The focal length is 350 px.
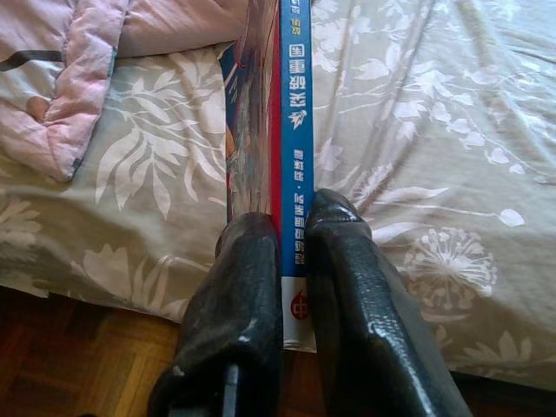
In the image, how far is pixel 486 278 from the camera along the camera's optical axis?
316 mm

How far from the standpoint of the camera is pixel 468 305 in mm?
317

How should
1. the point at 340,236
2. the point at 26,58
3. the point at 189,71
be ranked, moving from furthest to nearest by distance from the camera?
1. the point at 189,71
2. the point at 26,58
3. the point at 340,236

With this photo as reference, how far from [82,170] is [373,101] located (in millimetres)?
313

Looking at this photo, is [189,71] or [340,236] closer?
[340,236]

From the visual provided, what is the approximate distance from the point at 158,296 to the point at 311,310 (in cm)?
29.2

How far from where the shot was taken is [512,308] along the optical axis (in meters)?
0.31

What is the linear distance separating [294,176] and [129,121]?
0.33 metres

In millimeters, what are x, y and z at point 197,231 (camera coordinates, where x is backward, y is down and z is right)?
(-330, 25, -73)

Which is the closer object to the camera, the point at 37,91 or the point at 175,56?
the point at 37,91

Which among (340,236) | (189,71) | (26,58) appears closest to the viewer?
(340,236)

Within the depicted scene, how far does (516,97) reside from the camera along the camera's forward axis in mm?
406

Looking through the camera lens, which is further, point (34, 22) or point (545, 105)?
point (545, 105)

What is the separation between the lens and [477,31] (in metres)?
0.46

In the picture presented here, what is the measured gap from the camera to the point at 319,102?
1.269ft

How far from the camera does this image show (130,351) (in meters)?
0.69

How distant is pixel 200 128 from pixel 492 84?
0.35m

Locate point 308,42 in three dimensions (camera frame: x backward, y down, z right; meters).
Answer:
(-0.095, -0.045, 0.009)

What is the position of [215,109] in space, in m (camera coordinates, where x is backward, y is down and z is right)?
(-0.376, -0.103, -0.064)

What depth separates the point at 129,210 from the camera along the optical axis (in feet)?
1.09

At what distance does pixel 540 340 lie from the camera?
31.4 cm

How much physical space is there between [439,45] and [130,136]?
1.285 feet
